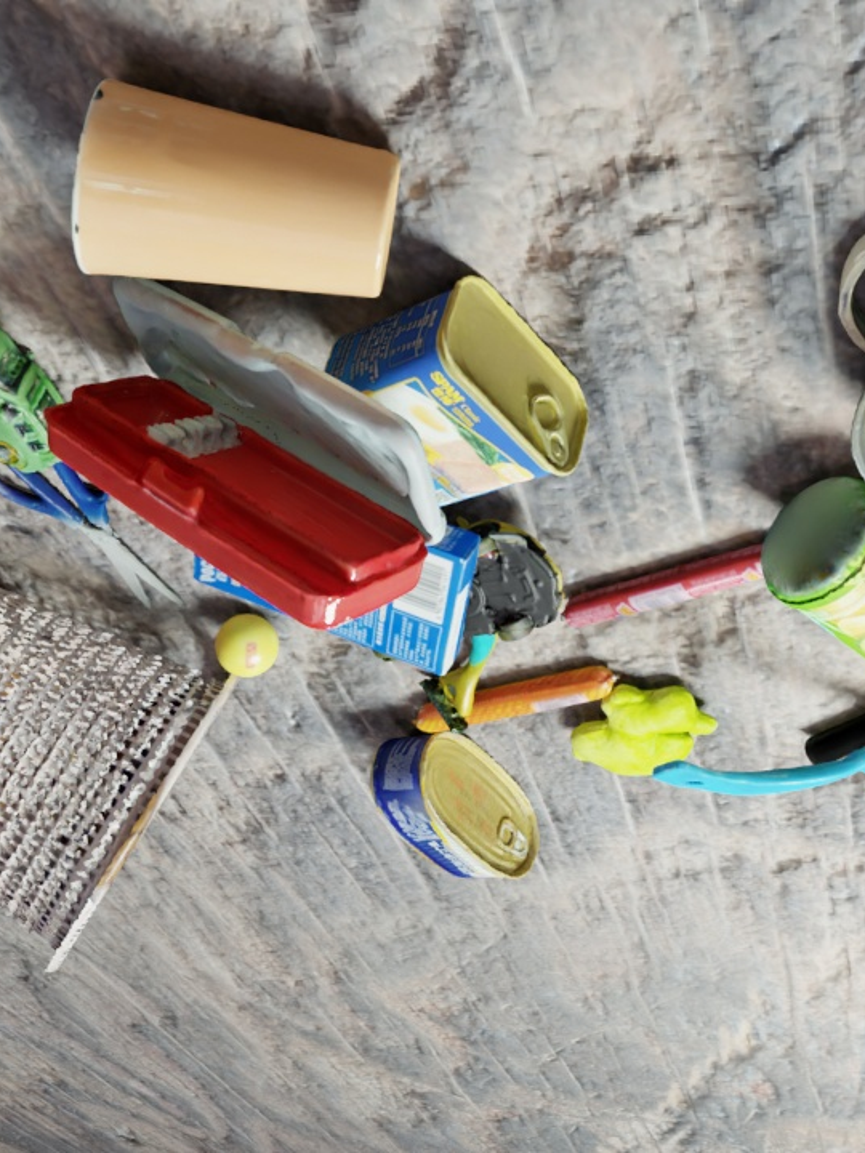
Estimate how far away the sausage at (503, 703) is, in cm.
94.6
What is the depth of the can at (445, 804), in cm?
103.4
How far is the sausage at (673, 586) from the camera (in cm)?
80.9
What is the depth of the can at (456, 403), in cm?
69.0
